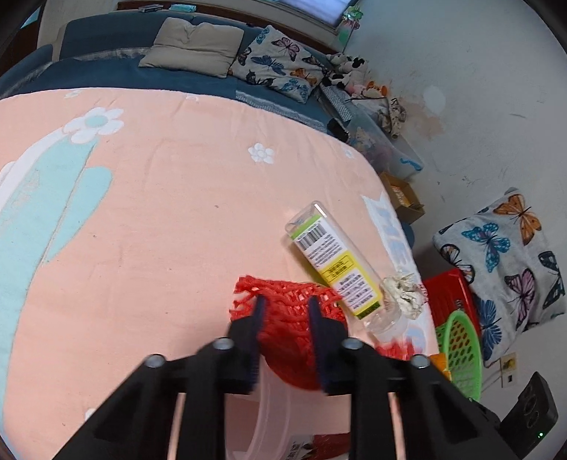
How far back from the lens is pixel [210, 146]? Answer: Somewhere near 276 millimeters.
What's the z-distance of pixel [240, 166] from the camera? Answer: The camera is 279 millimeters from pixel [240, 166].
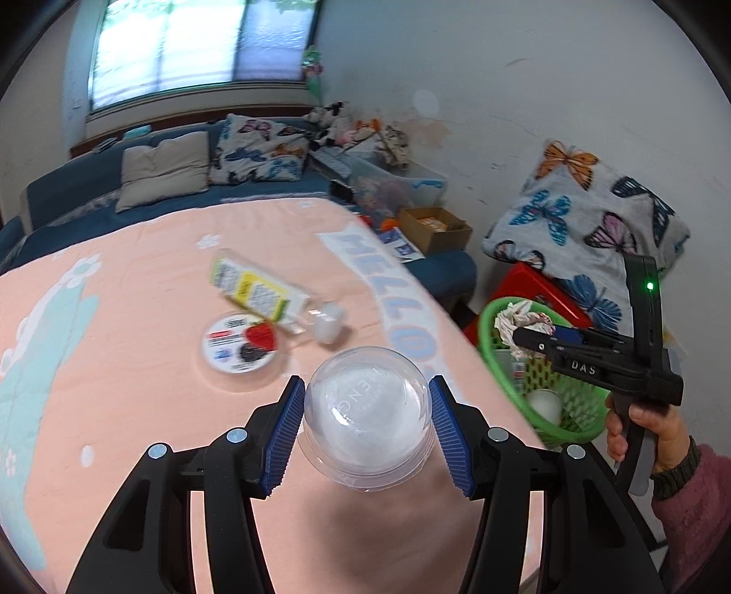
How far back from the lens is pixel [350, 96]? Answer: Somewhere near 1543 millimeters.
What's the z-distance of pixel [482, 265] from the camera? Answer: The camera is 1141 millimeters from pixel [482, 265].
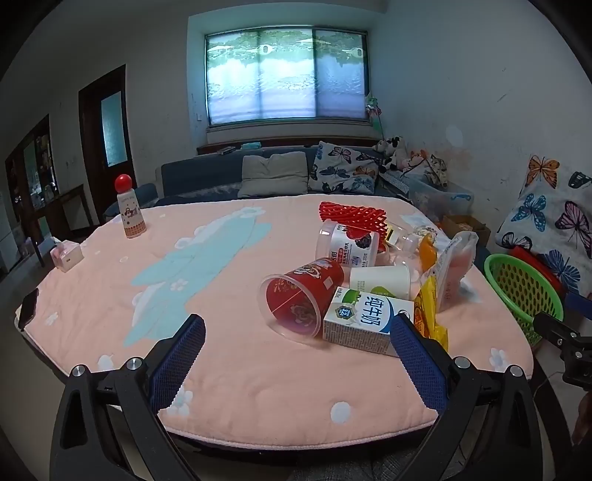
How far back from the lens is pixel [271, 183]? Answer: Somewhere near 1879 millimeters.
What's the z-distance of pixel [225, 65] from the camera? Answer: The camera is 2051 millimeters from pixel [225, 65].
